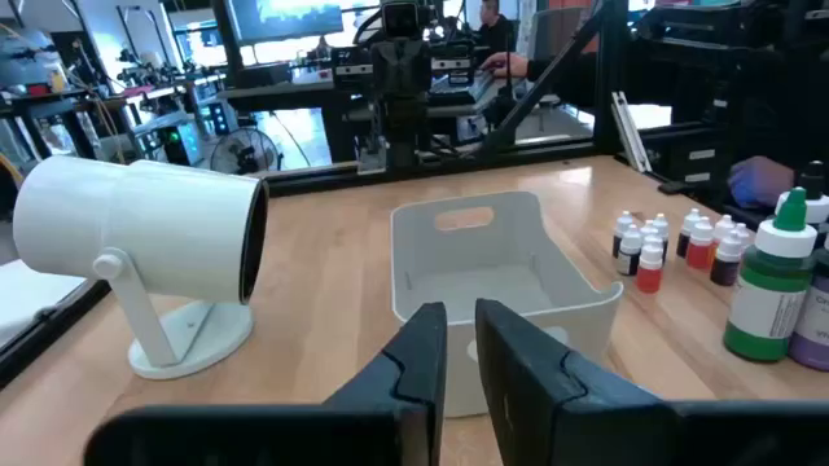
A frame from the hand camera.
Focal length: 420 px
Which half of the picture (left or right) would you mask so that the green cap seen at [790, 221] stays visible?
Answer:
Left.
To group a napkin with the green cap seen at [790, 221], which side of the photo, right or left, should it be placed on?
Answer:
Right.
